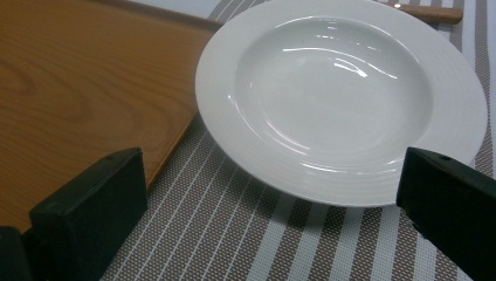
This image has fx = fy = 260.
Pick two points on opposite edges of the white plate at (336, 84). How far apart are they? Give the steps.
Actual span ≈ 20.6 cm
Edges: (198, 103), (484, 103)
Span in the image = 484 − 198 = 286 px
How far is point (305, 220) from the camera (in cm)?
17.4
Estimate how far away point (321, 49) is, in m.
0.24
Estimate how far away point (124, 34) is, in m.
0.28
